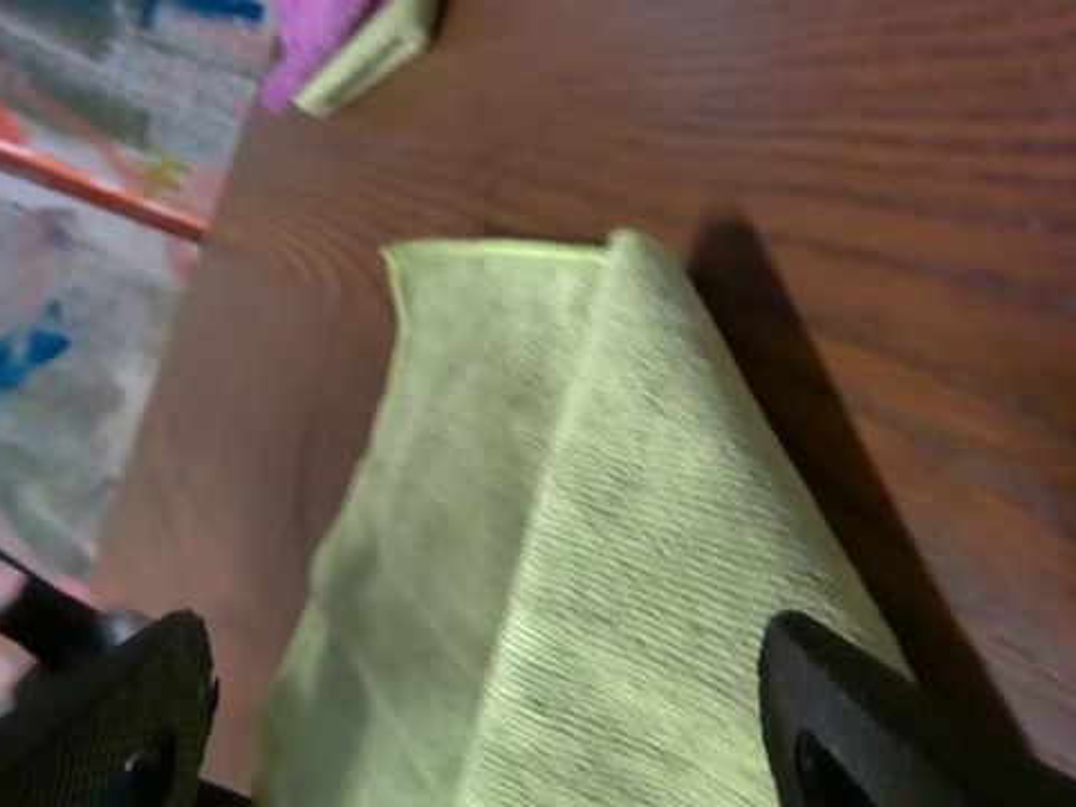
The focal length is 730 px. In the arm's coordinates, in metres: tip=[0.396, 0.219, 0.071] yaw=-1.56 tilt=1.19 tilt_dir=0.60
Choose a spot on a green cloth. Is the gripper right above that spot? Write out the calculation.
Green cloth: at (577, 541)
Where the gripper would land: (820, 697)
Gap right in the picture ≈ -0.037 m
Gap up in the picture ≈ 0.034 m
Picture right, in the arm's axes = (cos(yaw), sin(yaw)) = (cos(-1.56), sin(-1.56)) = (0.011, -1.000)
Picture up, in the arm's axes = (-sin(yaw), cos(yaw)) = (1.000, 0.011)
Move = gap right × picture right + gap up × picture up = -0.037 × (0.011, -1.000) + 0.034 × (1.000, 0.011) = (0.034, 0.037) m
New position = tip + move = (0.396, 0.219) + (0.034, 0.037) = (0.430, 0.256) m
Distance to move = √(0.034² + 0.037²) = 0.050 m
Lined up (within 0.02 m)? 0.050 ≥ 0.02, so no
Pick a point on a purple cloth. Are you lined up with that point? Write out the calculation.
Purple cloth: at (317, 36)
Where the gripper would land: (820, 697)
Gap right in the picture ≈ -0.225 m
Gap up in the picture ≈ 0.387 m
Picture right, in the arm's axes = (cos(yaw), sin(yaw)) = (cos(-1.56), sin(-1.56)) = (0.011, -1.000)
Picture up, in the arm's axes = (-sin(yaw), cos(yaw)) = (1.000, 0.011)
Move = gap right × picture right + gap up × picture up = -0.225 × (0.011, -1.000) + 0.387 × (1.000, 0.011) = (0.385, 0.229) m
New position = tip + move = (0.396, 0.219) + (0.385, 0.229) = (0.781, 0.448) m
Distance to move = √(0.385² + 0.229²) = 0.448 m
Lined up (within 0.02 m)? 0.448 ≥ 0.02, so no
